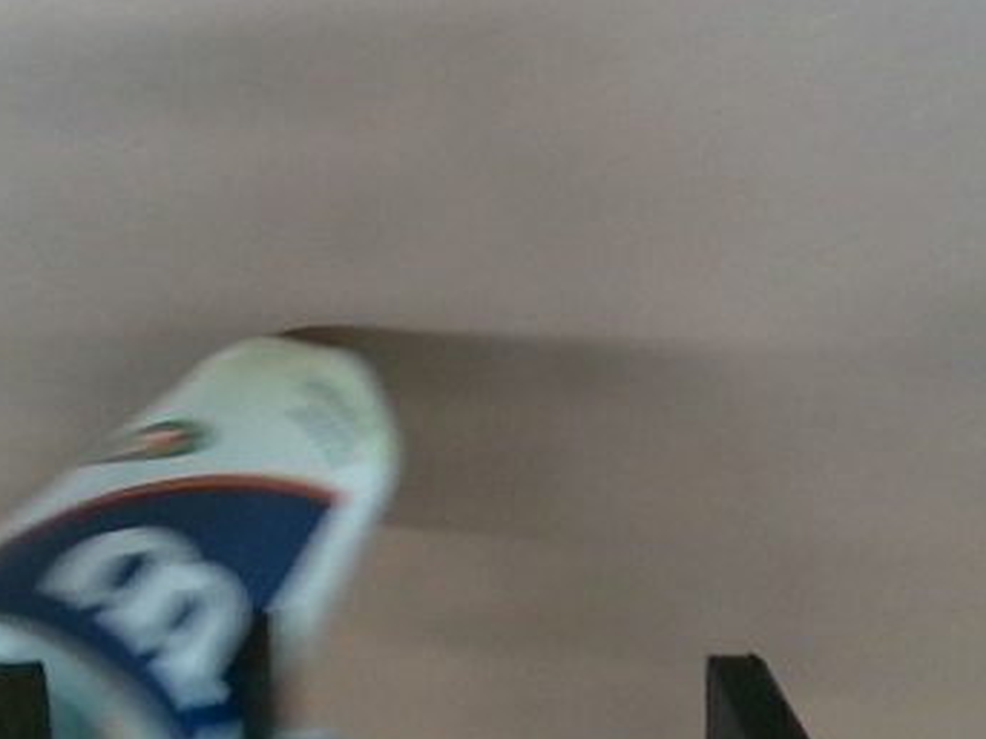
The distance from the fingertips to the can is 3.8 inches.
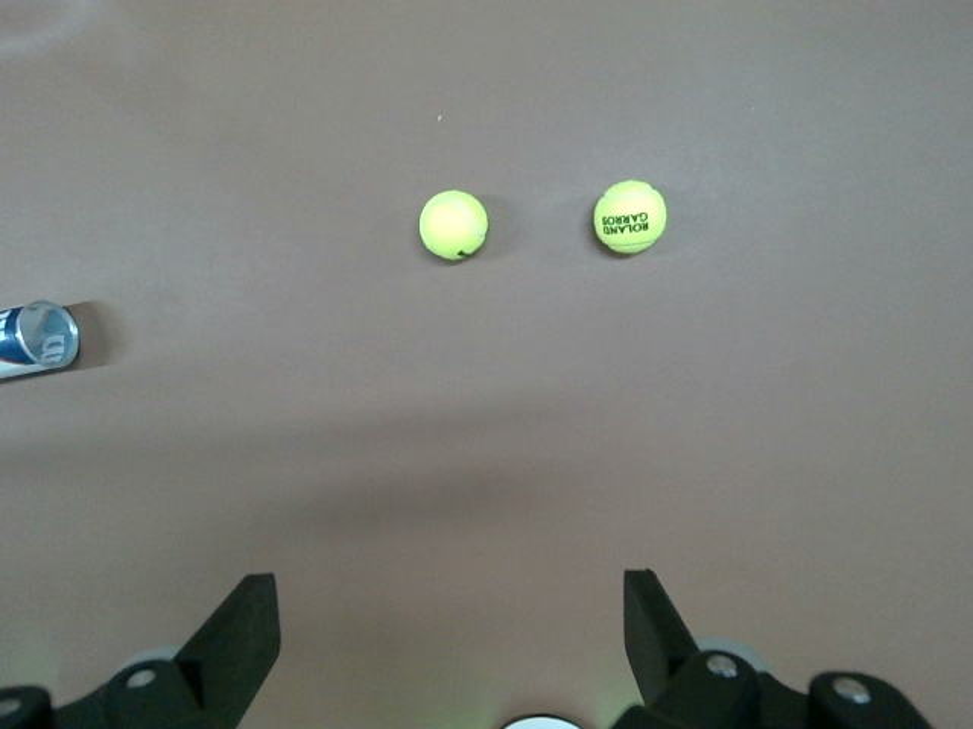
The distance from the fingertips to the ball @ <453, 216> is 17.6 inches.
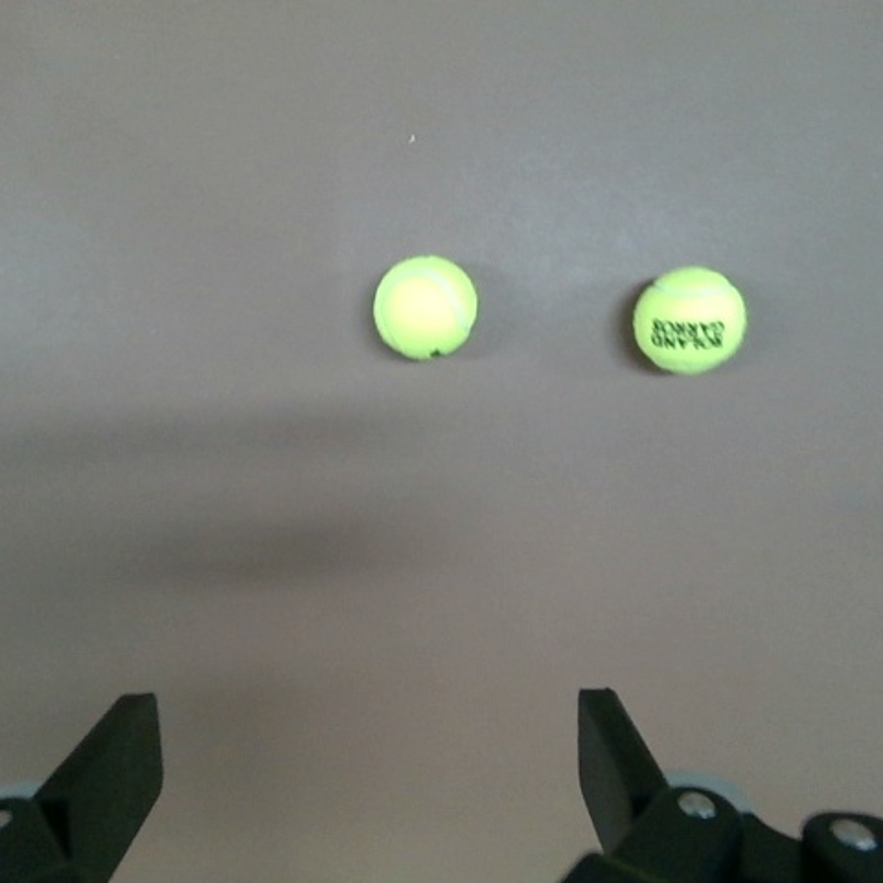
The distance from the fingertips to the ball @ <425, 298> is 12.4 inches.
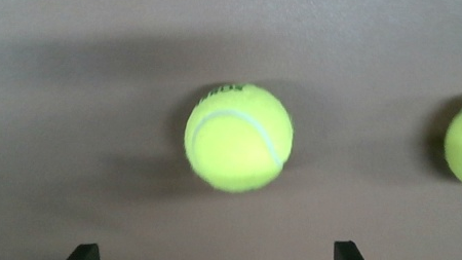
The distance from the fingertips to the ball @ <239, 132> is 3.0 inches.
